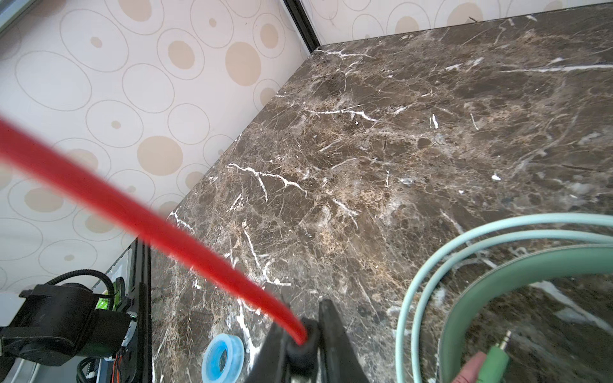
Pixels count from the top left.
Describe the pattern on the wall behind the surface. The wall is pale with a pattern of outlined circles and beige dots.
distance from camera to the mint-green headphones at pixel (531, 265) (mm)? 131
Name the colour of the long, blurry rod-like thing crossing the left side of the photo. Red
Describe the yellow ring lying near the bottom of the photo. The ring near the bottom is light blue, not yellow.
